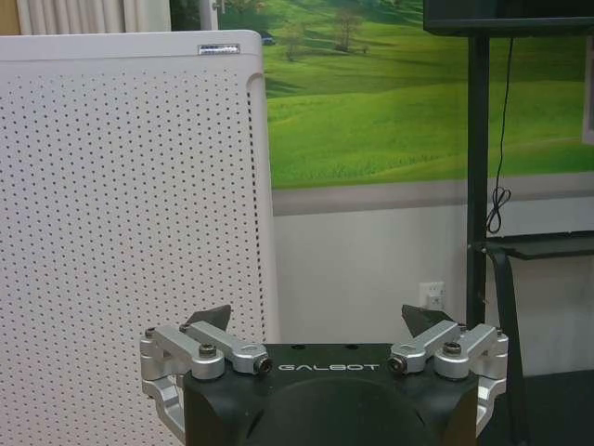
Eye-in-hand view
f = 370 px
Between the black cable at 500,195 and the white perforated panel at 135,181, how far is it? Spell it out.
One hundred twelve centimetres
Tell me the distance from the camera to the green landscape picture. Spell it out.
One hundred sixteen centimetres
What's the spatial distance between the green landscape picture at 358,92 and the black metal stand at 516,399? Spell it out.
Ninety-eight centimetres
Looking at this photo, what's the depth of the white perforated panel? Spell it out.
Sixty-four centimetres
